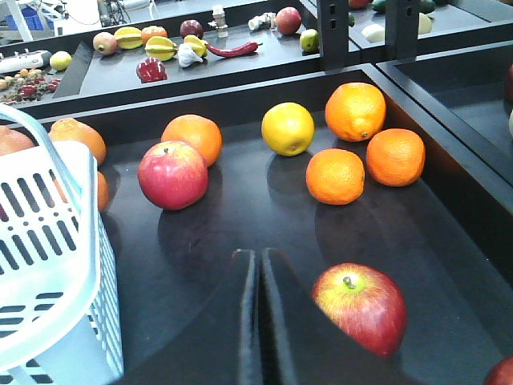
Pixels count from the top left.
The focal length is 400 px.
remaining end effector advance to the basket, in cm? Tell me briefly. Approx. 15.3 centimetres.
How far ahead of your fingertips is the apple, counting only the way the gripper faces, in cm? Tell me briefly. It's 14.5 centimetres.
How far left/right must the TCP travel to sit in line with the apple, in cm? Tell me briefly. About 8.1 centimetres right.
